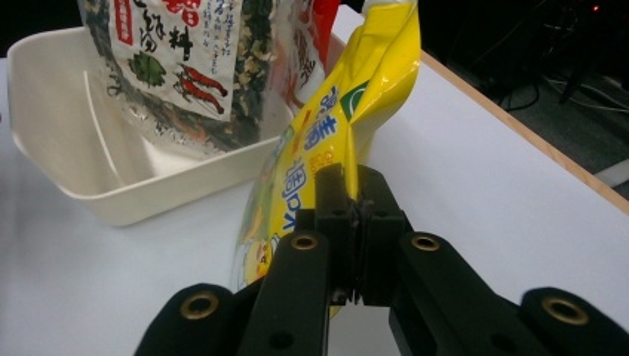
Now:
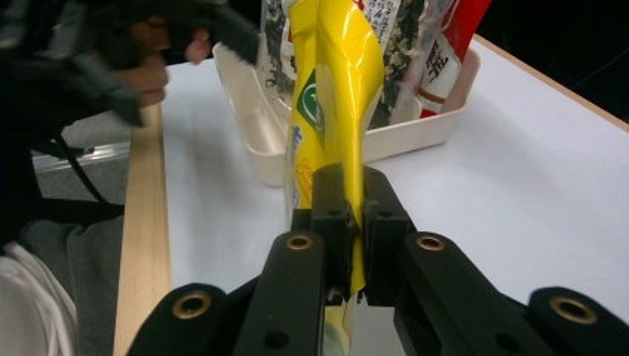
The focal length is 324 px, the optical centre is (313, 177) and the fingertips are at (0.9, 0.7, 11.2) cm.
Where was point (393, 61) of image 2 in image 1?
[249, 68]
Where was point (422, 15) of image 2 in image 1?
[272, 12]
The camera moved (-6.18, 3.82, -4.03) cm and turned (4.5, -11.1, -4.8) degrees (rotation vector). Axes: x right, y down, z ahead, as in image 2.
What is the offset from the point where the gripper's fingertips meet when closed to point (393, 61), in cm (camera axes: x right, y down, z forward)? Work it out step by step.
Same point in image 1: (249, 68)
Lens distortion: small
Without the rotation = (249, 68) rotated by (-4.5, 11.1, 4.8) degrees = (321, 95)
Parallax in x = 321 − 393 = -72 px
Pixels from centre = 321 − 313 = 8 px
Depth = (focal length × move right − pixels from centre × move ahead) / parallax = (324 × (-6.18) − 8 × (-4.03)) / (-72) = (-2002.32 − (-32.24)) / (-72) = -1970.08 / (-72) = 27.4 cm
Right of the camera = (x − centre x) × depth / focal length = (393 − 313) × 27.4 / 324 = 6.8 cm
Down from the camera = (y − centre y) × depth / focal length = (61 − 177) × 27.4 / 324 = -9.8 cm
From the fingertips = (right, down, depth) − fingertips = (6.8, -9.8, 27.4) − (0.9, 0.7, 11.2) = (5.9, -10.5, 16.2) cm
Between the fingers? no
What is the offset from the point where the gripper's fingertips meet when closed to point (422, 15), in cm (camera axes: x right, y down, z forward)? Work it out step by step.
Same point in image 1: (272, 12)
Lens distortion: small
Without the rotation = (272, 12) rotated by (-4.5, 11.1, 4.8) degrees = (348, 43)
Parallax in x = 348 − 422 = -74 px
Pixels from centre = 348 − 313 = 35 px
Depth = (focal length × move right − pixels from centre × move ahead) / parallax = (324 × (-6.18) − 35 × (-4.03)) / (-74) = (-2002.32 − (-141.05)) / (-74) = -1861.27 / (-74) = 25.2 cm
Right of the camera ≈ 8.5 cm
Down from the camera ≈ -12.8 cm
From the fingertips = (right, down, depth) − fingertips = (8.5, -12.8, 25.2) − (0.9, 0.7, 11.2) = (7.6, -13.5, 14.0) cm
Between the fingers? no
